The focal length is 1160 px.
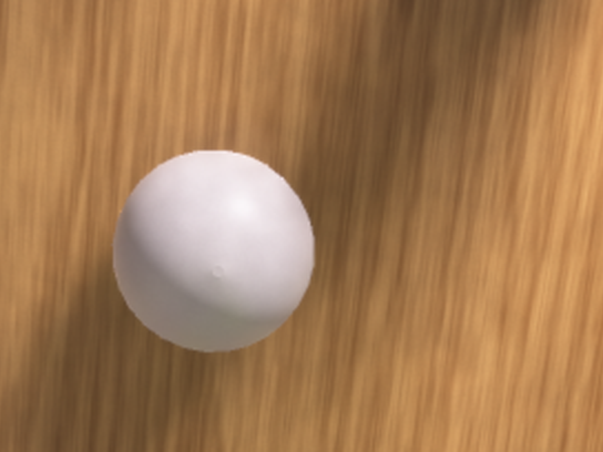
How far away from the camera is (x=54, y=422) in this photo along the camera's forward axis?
16.55 inches

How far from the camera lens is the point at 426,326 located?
16.97 inches

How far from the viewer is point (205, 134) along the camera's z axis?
0.410 m

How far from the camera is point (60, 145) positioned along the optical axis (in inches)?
15.95

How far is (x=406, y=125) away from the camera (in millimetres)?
418

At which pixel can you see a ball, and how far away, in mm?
(213, 251), 350 mm

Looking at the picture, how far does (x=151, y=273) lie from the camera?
35.6 centimetres

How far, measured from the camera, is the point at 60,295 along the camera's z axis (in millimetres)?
413

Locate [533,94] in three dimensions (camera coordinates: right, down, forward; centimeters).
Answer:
(8.2, -4.7, 42.2)

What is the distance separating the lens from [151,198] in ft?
1.184
